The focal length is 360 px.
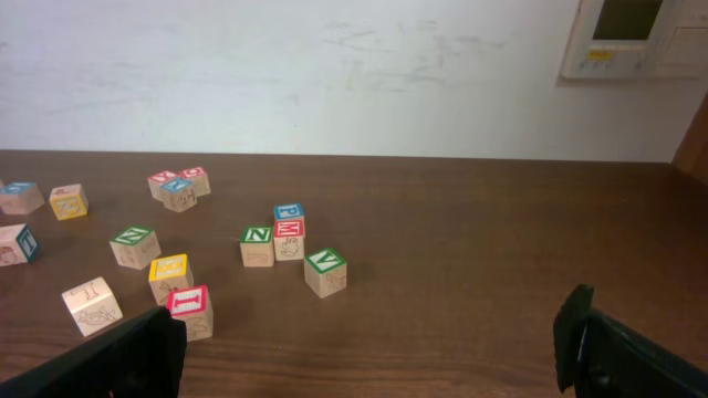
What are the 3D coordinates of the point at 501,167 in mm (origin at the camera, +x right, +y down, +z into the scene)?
(252, -51, 599)

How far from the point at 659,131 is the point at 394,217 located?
0.51 meters

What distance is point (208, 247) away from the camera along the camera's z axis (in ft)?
1.32

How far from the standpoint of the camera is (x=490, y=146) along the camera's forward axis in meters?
0.62

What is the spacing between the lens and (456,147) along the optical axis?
0.62 meters

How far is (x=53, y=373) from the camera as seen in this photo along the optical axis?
0.06 m

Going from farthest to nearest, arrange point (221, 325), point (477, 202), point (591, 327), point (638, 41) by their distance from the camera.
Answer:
point (638, 41) → point (477, 202) → point (221, 325) → point (591, 327)

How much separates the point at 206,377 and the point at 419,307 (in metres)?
0.19

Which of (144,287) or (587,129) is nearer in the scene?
(144,287)

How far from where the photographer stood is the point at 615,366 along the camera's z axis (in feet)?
0.24

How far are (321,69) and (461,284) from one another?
0.39 metres

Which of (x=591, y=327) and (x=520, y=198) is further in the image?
(x=520, y=198)

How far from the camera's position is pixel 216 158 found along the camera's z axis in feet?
2.00

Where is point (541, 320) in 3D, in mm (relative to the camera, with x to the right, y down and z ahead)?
(171, 110, 320)

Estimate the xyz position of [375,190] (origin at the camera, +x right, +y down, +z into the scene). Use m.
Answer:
(0.036, -0.011, 0.522)

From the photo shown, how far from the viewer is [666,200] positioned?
512 millimetres

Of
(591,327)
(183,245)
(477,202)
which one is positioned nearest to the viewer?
(591,327)

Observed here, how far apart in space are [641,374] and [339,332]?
0.849 feet

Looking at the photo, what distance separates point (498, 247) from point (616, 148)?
1.287ft

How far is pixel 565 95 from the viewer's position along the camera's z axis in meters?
0.58

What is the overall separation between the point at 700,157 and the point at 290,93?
0.68m

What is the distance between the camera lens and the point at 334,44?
0.54 metres

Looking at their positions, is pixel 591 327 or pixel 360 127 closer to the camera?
pixel 591 327
